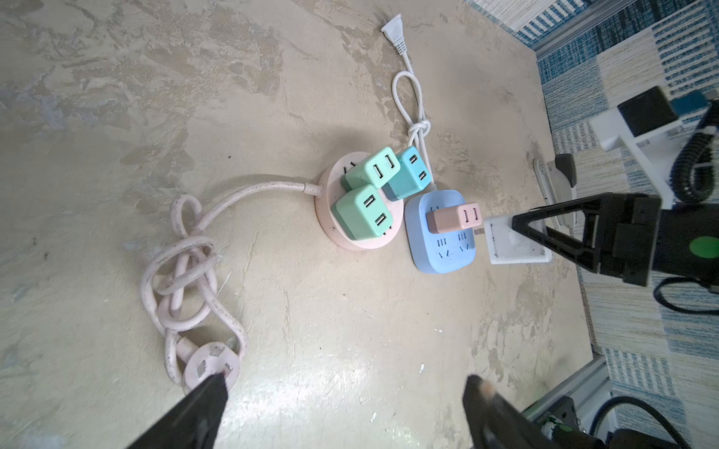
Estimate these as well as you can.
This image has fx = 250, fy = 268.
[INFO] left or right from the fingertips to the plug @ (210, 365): left
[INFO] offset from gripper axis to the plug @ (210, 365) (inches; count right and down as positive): [-4, 3]
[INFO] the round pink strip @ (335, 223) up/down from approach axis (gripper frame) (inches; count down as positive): 1
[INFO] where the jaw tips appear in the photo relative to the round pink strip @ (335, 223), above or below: below
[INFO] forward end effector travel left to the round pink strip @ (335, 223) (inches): 6
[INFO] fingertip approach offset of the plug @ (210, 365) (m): 0.06
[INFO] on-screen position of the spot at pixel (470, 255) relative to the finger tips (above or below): above
